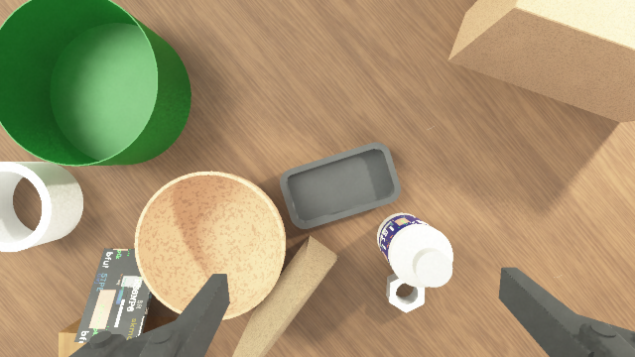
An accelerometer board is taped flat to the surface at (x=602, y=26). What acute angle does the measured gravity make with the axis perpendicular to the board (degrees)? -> 0°
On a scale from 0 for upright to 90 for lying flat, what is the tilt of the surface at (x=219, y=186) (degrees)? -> 41°
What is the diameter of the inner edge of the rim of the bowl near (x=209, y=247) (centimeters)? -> 14 cm
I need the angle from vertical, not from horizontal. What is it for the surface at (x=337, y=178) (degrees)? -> 90°
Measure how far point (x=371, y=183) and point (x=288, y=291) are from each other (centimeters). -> 17 cm
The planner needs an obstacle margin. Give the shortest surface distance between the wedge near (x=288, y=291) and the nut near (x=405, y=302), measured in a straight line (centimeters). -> 6 cm
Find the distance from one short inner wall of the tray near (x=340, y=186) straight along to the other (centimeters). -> 11 cm
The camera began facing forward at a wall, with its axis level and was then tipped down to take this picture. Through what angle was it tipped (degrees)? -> 87°
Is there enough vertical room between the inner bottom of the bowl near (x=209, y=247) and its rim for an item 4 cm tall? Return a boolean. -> true
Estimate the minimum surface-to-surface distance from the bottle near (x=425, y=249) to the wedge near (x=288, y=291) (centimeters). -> 5 cm
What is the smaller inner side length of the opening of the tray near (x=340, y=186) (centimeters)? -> 6 cm
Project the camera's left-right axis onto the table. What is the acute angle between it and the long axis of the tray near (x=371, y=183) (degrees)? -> 18°
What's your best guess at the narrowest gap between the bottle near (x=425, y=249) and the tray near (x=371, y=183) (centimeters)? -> 2 cm
